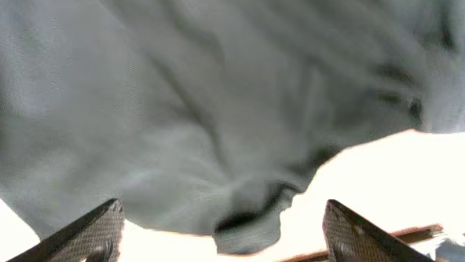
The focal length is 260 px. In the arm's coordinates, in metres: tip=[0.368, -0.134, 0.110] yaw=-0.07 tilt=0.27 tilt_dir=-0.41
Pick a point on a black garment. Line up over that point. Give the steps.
Black garment: at (174, 91)
Where the gripper would land: (184, 84)
Error right in the picture ≈ -0.008 m
Error up in the picture ≈ -0.005 m
Picture right, in the arm's axes = (cos(yaw), sin(yaw)) = (cos(-0.07), sin(-0.07)) = (0.998, -0.070)
Picture up, in the arm's axes = (-sin(yaw), cos(yaw)) = (0.070, 0.998)
Move = error right × picture right + error up × picture up = -0.008 × (0.998, -0.070) + (-0.005) × (0.070, 0.998) = (-0.008, -0.004) m
Target = tip + move = (0.368, -0.134) + (-0.008, -0.004) = (0.360, -0.138) m
Length of the move = √((-0.008)² + (-0.004)²) = 0.009 m
Lined up before the move (within 0.02 m)? 0.009 < 0.02, so yes
